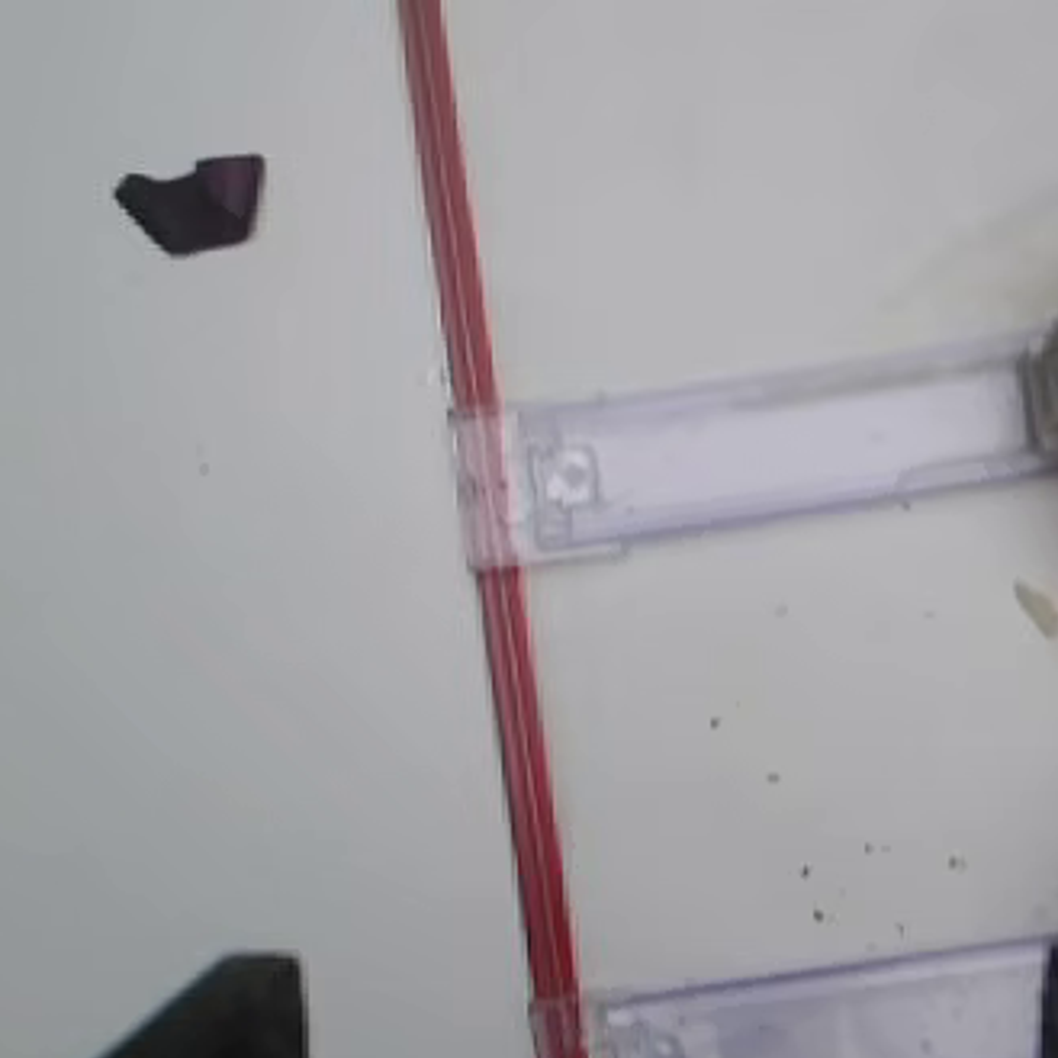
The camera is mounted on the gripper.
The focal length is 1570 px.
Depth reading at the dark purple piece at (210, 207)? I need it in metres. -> 0.38
